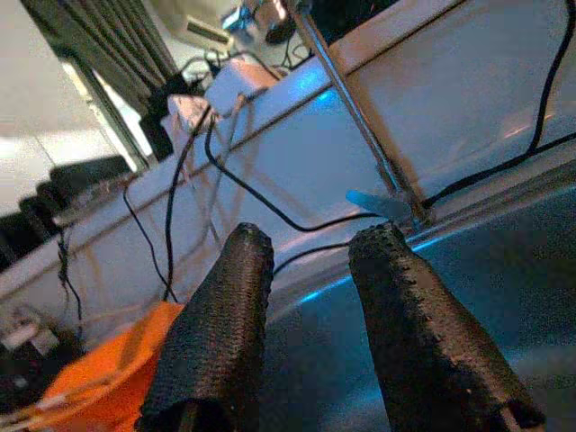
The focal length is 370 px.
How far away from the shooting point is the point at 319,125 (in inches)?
17.41

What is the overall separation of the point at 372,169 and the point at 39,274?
0.617 meters

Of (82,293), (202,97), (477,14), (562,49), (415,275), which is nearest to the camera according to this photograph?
(415,275)

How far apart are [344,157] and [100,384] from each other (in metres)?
0.396

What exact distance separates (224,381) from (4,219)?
865 mm

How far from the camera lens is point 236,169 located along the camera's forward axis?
493 millimetres

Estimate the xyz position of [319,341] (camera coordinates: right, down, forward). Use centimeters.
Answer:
(3.8, 15.4, 42.5)

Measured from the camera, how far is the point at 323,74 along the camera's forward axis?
0.414m

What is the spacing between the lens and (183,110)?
501mm

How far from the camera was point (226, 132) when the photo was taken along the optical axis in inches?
18.33

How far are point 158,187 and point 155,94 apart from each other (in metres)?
0.147

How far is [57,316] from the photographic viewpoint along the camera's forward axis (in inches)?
27.21

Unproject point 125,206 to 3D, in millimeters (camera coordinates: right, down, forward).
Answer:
(-245, -6, 544)

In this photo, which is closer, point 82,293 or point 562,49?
point 562,49

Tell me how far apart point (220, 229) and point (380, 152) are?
0.257m

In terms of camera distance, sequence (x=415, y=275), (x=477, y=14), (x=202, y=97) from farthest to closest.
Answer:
1. (x=202, y=97)
2. (x=477, y=14)
3. (x=415, y=275)

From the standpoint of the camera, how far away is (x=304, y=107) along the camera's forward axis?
44.1 cm

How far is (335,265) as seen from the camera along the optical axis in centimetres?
44.7

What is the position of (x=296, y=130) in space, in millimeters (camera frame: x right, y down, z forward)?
(11, -101, 453)

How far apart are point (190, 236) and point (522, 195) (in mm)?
422

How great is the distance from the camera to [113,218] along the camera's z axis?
0.559m

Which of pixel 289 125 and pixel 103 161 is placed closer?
pixel 289 125

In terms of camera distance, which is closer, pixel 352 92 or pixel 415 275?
pixel 415 275
